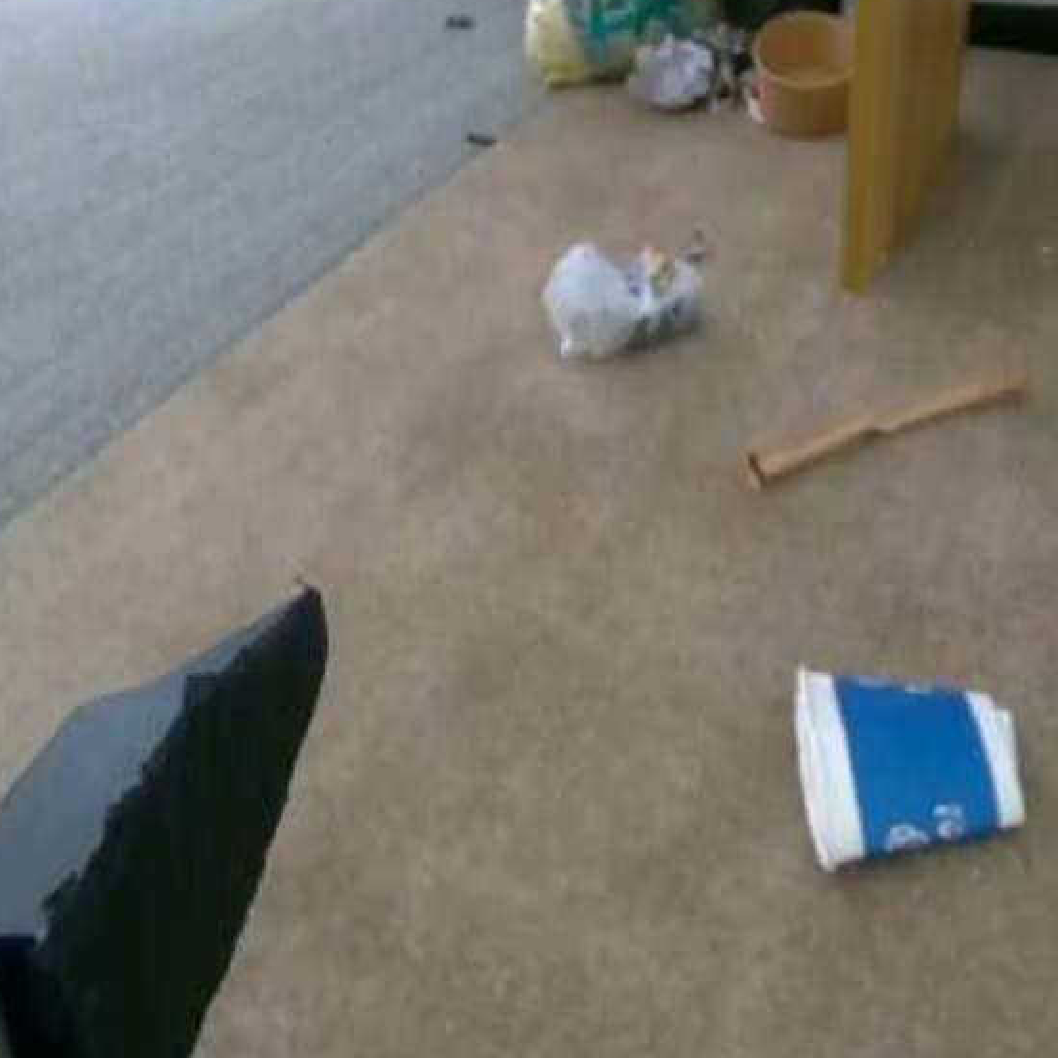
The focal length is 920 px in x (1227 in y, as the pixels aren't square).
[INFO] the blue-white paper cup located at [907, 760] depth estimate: 507 millimeters
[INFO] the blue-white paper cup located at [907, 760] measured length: 120 millimeters
